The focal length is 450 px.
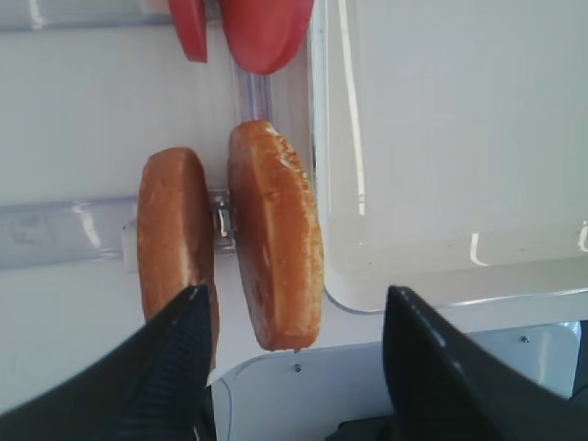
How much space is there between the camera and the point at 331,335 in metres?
0.28

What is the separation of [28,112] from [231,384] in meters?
0.39

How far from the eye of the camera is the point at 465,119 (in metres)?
0.25

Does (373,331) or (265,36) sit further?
(373,331)

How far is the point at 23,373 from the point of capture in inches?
9.92

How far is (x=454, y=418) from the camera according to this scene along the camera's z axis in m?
0.07

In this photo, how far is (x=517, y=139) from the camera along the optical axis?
0.827ft

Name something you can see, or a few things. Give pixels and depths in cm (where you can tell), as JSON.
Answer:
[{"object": "tomato slices", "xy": [265, 28], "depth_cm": 16.4}, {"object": "clear rack", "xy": [64, 232]}]

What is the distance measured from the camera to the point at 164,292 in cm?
14.4

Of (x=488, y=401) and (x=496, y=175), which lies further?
(x=496, y=175)

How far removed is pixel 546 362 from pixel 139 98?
0.57 metres

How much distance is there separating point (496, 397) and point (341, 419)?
52.8 cm

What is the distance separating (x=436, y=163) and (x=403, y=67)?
56 millimetres

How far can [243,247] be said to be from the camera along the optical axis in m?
0.20

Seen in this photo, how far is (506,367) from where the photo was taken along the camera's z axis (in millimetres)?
79

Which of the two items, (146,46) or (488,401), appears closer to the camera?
(488,401)

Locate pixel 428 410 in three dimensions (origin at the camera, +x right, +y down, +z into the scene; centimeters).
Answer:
(2.6, 4.0, 8.7)

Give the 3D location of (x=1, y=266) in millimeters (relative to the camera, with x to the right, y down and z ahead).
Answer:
(-151, 34, 234)
